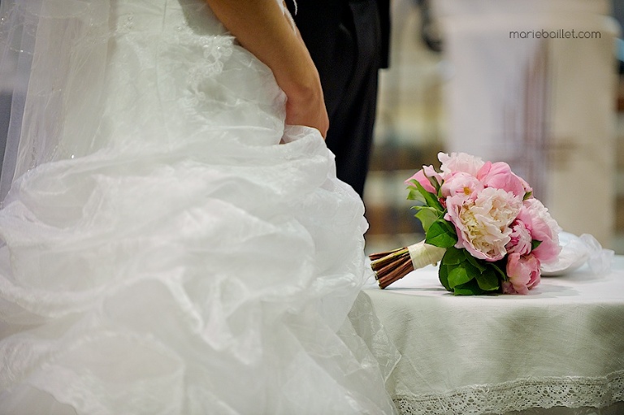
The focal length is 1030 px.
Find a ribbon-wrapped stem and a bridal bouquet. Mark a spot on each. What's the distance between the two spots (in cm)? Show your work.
Ribbon-wrapped stem: at (404, 261), depth ≈ 160.9 cm
Bridal bouquet: at (475, 229), depth ≈ 152.5 cm
Gap across the image ≈ 11.1 cm
Depth gap = 160.9 - 152.5 = 8.4 cm
Straight-line distance = √(gap across the image² + depth gap²) = √(11.1² + 8.4²) = 13.9 cm
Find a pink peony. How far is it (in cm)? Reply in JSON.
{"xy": [483, 222], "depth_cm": 151.7}
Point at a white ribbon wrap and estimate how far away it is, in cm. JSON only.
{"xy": [425, 254], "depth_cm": 160.5}
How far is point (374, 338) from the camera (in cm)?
146.7
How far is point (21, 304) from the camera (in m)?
1.270
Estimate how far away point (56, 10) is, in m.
1.441
